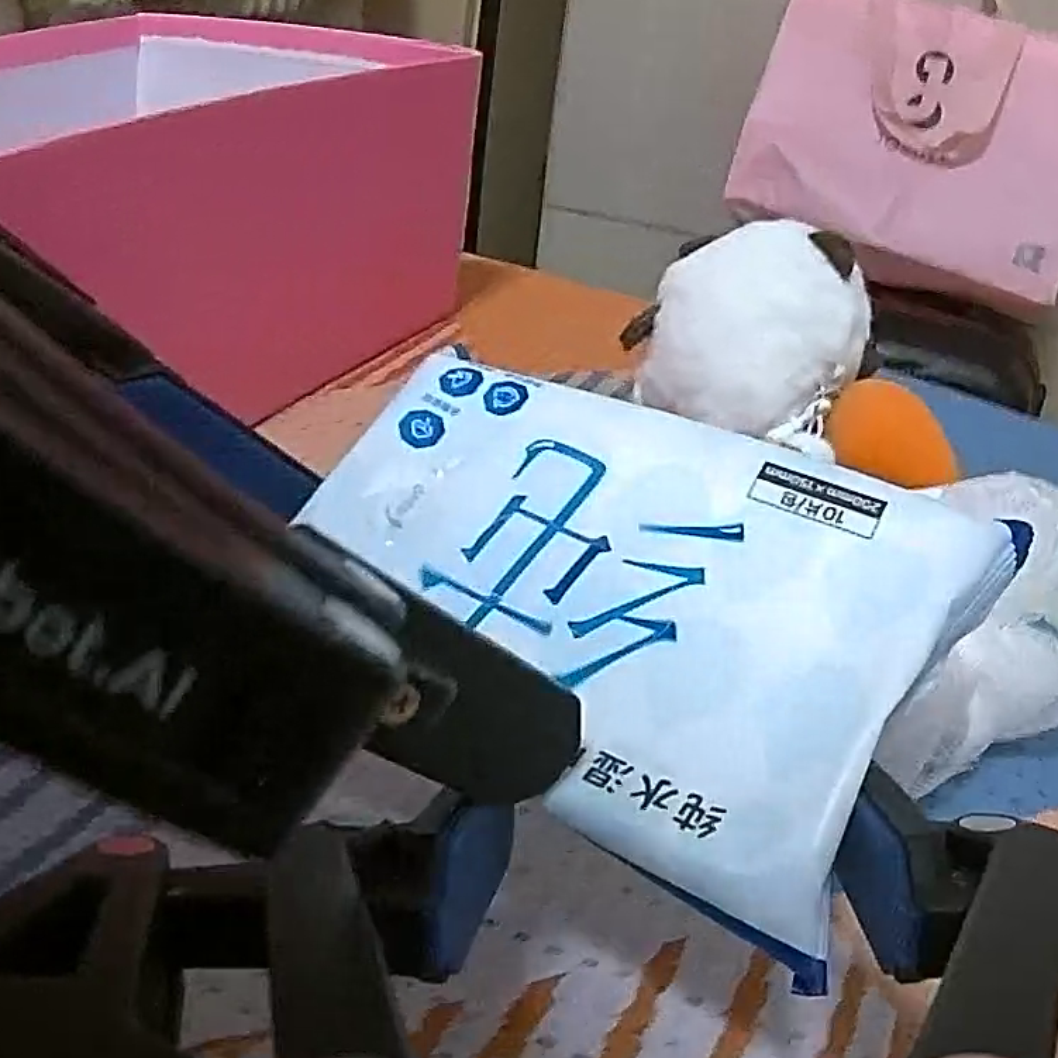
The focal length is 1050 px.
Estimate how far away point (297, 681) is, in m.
0.075
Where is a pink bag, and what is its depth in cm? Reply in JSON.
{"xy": [940, 134], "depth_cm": 85.5}
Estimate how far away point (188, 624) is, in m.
0.066
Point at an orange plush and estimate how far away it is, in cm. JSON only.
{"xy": [885, 434], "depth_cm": 31.2}
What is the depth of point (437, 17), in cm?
115.7
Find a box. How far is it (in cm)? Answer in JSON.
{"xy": [251, 192], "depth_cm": 28.2}
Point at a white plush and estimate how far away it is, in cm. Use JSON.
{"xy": [760, 319], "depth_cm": 31.5}
